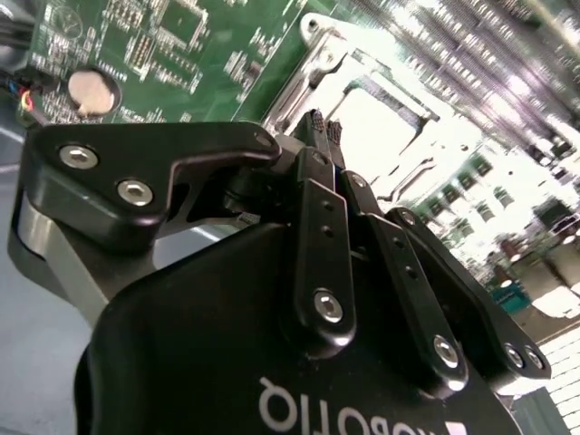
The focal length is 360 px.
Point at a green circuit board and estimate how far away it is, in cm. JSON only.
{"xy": [188, 61], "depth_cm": 15.7}
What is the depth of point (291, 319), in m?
0.067
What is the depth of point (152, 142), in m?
0.089
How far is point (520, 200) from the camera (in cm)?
19.5
